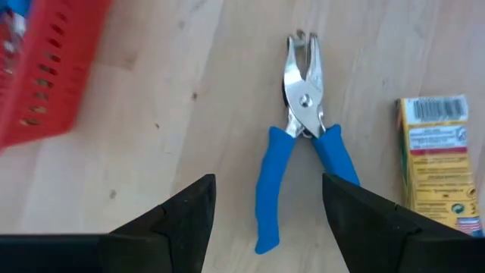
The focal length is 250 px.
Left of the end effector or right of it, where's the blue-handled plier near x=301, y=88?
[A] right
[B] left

[A] right

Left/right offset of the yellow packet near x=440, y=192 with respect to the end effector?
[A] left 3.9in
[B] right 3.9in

[B] right 3.9in

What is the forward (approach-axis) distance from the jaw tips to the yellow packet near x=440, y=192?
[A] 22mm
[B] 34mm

[A] 22mm

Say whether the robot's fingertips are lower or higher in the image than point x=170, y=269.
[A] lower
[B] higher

[B] higher

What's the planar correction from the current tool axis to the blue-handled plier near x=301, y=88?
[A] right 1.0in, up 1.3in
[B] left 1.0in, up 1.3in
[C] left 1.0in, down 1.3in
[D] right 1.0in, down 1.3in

[A] right 1.0in, up 1.3in

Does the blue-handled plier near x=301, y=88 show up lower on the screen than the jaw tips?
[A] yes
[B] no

[B] no

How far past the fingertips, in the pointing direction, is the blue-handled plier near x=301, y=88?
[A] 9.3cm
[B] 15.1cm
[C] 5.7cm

[C] 5.7cm

